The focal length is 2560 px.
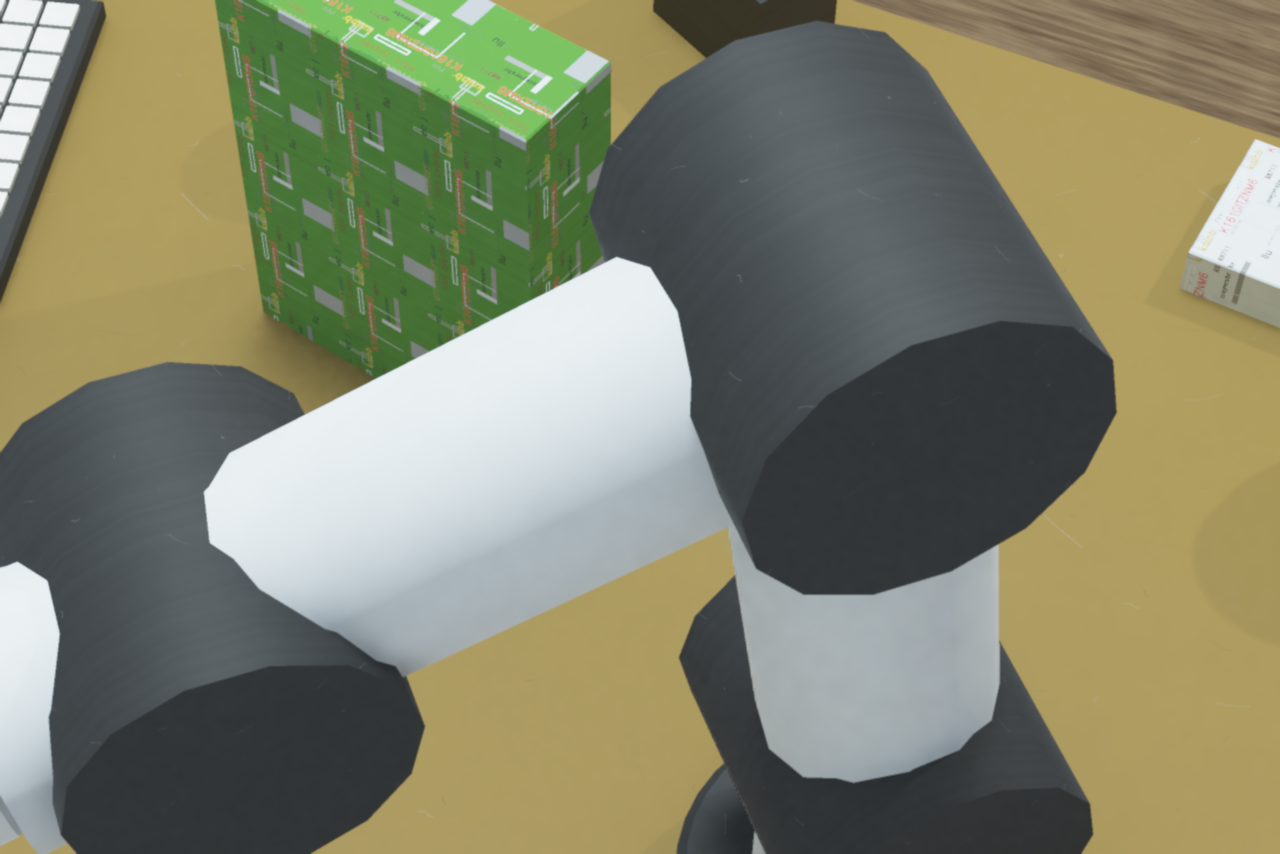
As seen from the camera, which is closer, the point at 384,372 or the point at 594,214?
the point at 594,214

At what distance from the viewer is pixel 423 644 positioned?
724 mm

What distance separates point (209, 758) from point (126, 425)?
10.3 cm

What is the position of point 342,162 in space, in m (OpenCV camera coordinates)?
(-0.123, -0.109, 1.058)

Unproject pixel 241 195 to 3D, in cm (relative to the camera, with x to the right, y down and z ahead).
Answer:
(-19.2, -11.2, 123.2)

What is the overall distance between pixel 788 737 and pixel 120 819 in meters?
0.225

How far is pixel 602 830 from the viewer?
3.328 feet

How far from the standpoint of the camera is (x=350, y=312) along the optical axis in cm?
113.5

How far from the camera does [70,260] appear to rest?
1204mm

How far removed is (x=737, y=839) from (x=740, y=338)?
36.6 centimetres

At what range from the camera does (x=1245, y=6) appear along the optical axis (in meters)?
1.658

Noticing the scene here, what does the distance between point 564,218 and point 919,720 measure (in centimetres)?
30.7

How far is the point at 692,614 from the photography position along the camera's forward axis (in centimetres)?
108.0

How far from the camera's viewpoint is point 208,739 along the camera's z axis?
71.3 cm

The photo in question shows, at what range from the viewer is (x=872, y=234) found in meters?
0.648

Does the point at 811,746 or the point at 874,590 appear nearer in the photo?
the point at 874,590

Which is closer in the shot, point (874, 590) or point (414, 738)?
point (874, 590)
